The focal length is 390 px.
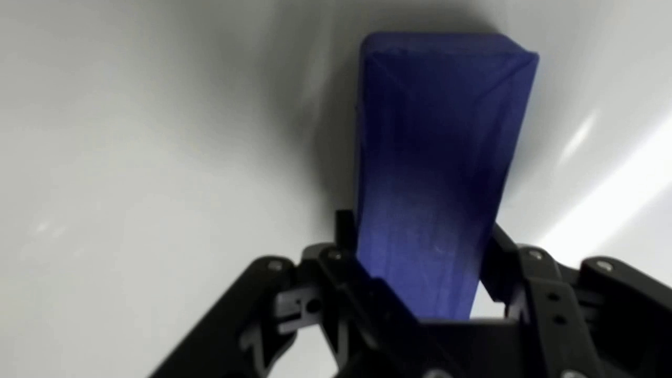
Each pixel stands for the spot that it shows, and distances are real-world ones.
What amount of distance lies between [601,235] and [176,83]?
0.644ft

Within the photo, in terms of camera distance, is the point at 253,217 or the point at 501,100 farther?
the point at 253,217

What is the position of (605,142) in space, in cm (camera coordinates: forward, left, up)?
(15.7, -10.8, 1.9)

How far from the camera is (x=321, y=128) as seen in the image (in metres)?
0.156

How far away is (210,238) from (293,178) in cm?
5.1

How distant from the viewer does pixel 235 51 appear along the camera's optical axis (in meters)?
0.142

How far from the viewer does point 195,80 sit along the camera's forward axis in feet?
0.483

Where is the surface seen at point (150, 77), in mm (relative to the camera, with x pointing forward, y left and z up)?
(147, 72, 43)

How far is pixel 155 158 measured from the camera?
0.532 feet

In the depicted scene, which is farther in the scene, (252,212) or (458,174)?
(252,212)

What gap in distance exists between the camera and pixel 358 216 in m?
0.138

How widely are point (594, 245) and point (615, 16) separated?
0.102 m

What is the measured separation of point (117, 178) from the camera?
0.545 ft

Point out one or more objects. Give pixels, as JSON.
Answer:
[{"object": "dark blue block", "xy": [435, 157]}]

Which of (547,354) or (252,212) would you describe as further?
(252,212)

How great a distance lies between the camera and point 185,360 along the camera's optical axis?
0.081 metres

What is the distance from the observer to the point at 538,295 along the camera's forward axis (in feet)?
0.314

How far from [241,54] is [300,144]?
0.040m
